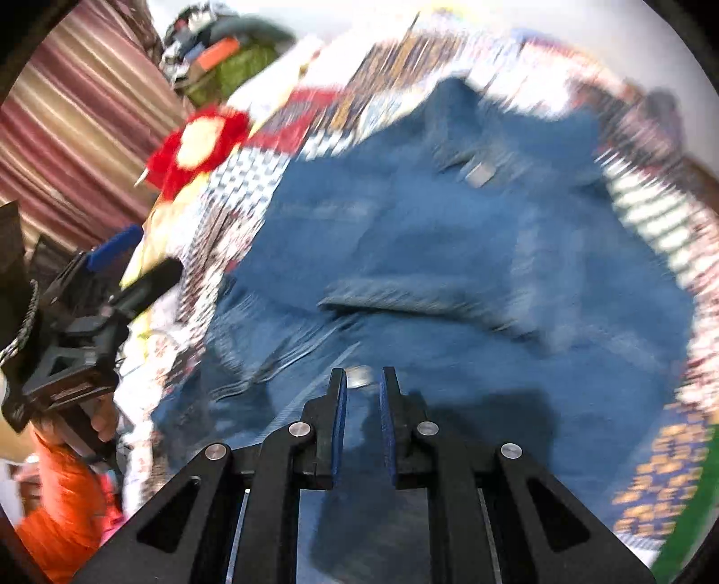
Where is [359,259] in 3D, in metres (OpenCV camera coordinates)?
(-0.002, -0.037, 0.236)

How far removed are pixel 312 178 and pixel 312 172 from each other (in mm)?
15

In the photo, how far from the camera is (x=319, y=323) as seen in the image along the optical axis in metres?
0.230

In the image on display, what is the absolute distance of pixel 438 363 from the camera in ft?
0.606

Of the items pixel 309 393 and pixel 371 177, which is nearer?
pixel 309 393

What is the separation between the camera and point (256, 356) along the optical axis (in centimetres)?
23.0

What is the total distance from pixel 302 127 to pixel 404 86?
172 millimetres

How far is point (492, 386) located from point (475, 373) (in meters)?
0.015

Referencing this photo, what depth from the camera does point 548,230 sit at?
0.609 ft

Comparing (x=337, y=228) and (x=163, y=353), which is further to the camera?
(x=163, y=353)

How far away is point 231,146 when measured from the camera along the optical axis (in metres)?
0.515

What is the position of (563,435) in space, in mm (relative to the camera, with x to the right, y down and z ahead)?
(132, 87, 129)

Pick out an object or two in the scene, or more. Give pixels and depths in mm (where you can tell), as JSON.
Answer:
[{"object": "orange sleeve", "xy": [62, 507]}, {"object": "denim", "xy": [449, 251], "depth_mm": 211}]

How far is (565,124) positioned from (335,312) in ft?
0.944

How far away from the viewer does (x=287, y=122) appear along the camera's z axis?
0.408 meters

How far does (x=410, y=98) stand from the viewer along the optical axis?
0.277 meters

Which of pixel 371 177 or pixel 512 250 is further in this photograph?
pixel 371 177

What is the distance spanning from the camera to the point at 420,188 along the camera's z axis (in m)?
0.234
